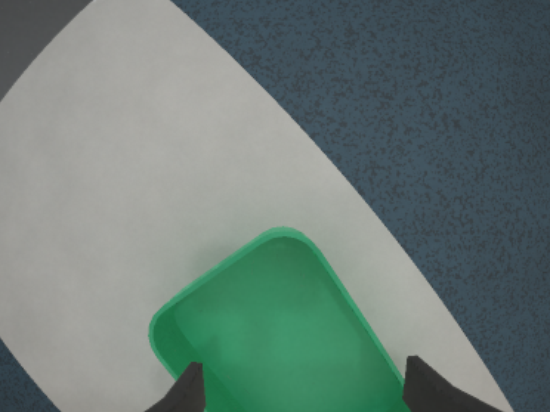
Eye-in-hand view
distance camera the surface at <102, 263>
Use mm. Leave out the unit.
183
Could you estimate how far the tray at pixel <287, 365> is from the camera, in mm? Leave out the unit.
179
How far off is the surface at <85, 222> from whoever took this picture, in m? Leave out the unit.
0.184
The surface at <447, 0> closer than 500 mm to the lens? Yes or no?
yes
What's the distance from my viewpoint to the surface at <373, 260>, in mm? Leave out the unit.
183
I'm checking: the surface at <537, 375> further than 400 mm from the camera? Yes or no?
no
